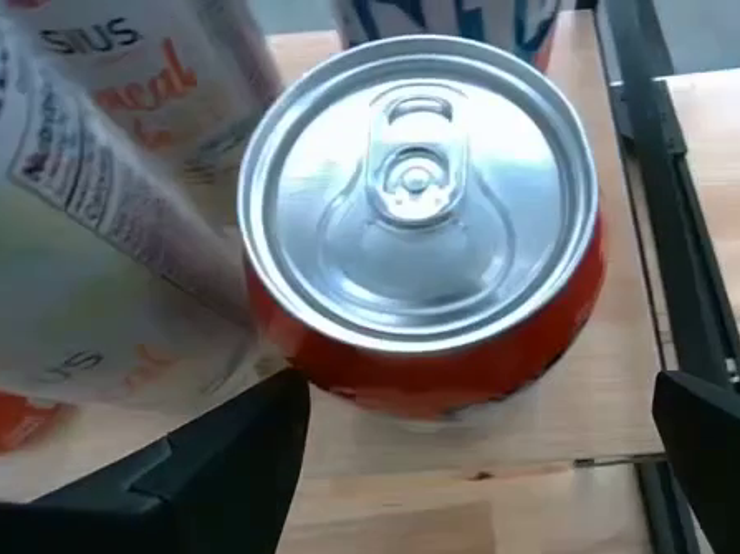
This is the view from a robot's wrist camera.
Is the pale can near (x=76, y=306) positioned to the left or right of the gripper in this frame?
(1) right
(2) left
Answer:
2
